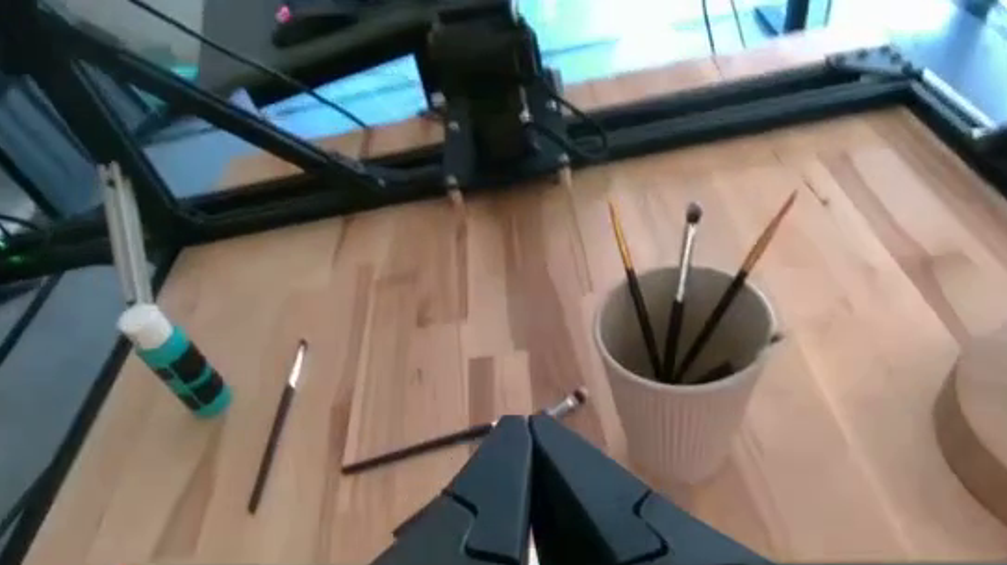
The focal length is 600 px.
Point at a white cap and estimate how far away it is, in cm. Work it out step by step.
Pixel: (143, 323)
Edges: (128, 308), (162, 342)
Size in pixels = sqrt((162 - 128)^2 + (342 - 308)^2) = 48 px
Actual size: about 3.2 cm
Distance from the camera = focal length * actual size / size in pixels = 600 * 3.2 / 48 = 40.0 cm
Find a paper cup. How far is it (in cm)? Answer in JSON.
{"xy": [679, 417], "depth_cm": 28.0}
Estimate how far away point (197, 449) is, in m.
0.444
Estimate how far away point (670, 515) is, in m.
0.067
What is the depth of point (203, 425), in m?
0.459
